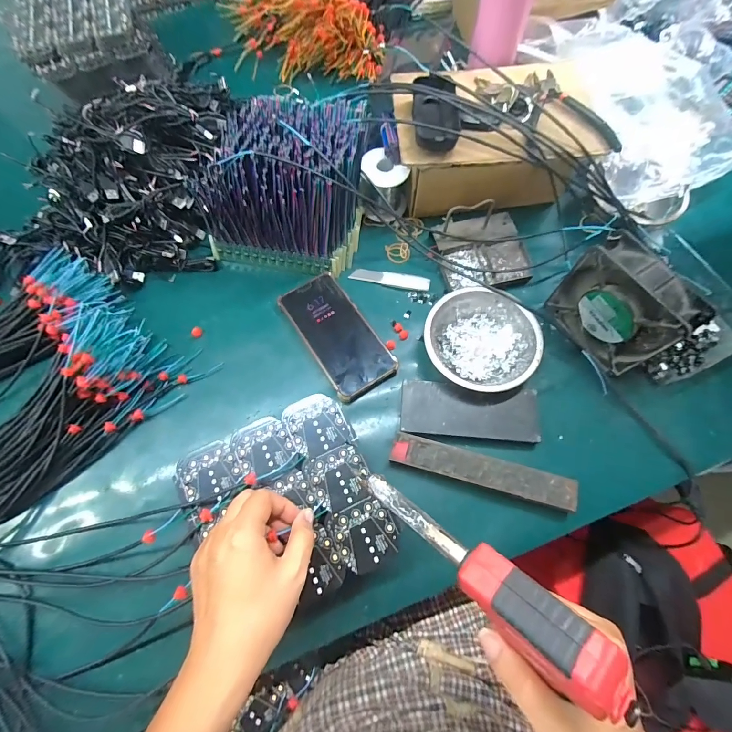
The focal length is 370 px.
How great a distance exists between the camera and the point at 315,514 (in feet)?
1.10

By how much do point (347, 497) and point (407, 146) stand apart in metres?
0.41

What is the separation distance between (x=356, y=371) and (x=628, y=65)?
544mm

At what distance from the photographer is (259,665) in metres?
0.24

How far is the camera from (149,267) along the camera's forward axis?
48.6 cm

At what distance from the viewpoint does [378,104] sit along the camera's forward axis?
496 mm

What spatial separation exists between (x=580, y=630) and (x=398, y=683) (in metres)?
0.25

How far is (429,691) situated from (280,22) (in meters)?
0.95

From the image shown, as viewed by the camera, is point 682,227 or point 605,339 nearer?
point 605,339

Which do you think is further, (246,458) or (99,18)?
(99,18)

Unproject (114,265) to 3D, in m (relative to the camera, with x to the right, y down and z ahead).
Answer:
(-0.313, -0.126, 0.457)

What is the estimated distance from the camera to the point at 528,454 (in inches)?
15.58

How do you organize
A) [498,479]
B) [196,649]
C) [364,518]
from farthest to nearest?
[498,479] → [364,518] → [196,649]

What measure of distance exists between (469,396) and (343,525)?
193mm

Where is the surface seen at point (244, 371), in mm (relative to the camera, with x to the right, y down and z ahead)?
(-145, 7, 437)

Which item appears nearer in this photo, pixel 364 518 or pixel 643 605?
pixel 364 518

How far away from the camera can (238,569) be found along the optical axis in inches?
9.96

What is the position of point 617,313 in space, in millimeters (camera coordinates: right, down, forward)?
(258, -54, 376)

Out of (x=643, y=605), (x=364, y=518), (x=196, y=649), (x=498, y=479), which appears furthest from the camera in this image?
(x=643, y=605)

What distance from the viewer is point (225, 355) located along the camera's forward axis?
0.45m

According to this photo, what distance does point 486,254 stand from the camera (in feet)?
1.59

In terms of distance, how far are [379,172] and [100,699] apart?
0.62 metres

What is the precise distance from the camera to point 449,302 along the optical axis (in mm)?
440
